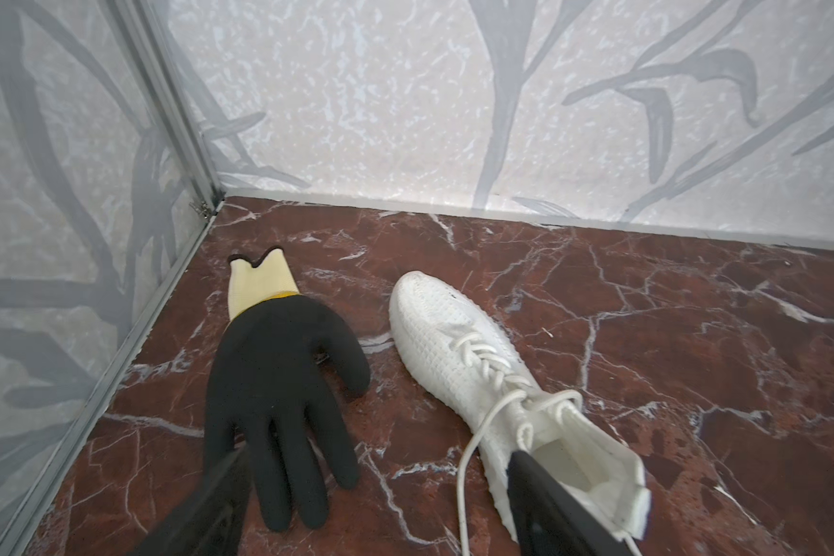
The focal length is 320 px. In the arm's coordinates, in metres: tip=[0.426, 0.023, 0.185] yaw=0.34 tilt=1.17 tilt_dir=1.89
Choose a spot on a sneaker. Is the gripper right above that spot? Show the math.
Sneaker: pixel (466, 347)
Going straight down, the gripper lands at: (365, 535)
Gap right in the image ~ 0.080 m
Gap up in the image ~ 0.110 m
Image right, in the arm's axes = (cos(yaw), sin(yaw)) = (cos(0.34), sin(0.34)) = (0.943, 0.333)
Image up, in the arm's axes = (-sin(yaw), cos(yaw)) = (-0.333, 0.943)
Move = gap right * image right + gap up * image up = 0.080 * (0.943, 0.333) + 0.110 * (-0.333, 0.943) = (0.039, 0.130) m
New position = tip + move = (0.426, 0.023) + (0.039, 0.130) = (0.465, 0.153) m
Distance to move = sqrt(0.039**2 + 0.130**2) = 0.136 m
Lined up (within 0.02 m)? 0.136 >= 0.02, so no
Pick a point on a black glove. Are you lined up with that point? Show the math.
Black glove: pixel (268, 378)
Going straight down, the gripper lands at: (365, 535)
Gap right in the image ~ -0.078 m
Gap up in the image ~ 0.093 m
Image right, in the arm's axes = (cos(yaw), sin(yaw)) = (cos(0.34), sin(0.34)) = (0.943, 0.333)
Image up, in the arm's axes = (-sin(yaw), cos(yaw)) = (-0.333, 0.943)
Move = gap right * image right + gap up * image up = -0.078 * (0.943, 0.333) + 0.093 * (-0.333, 0.943) = (-0.105, 0.062) m
New position = tip + move = (0.426, 0.023) + (-0.105, 0.062) = (0.321, 0.085) m
Distance to move = sqrt((-0.105)**2 + 0.062**2) = 0.122 m
Lined up (within 0.02 m)? 0.122 >= 0.02, so no
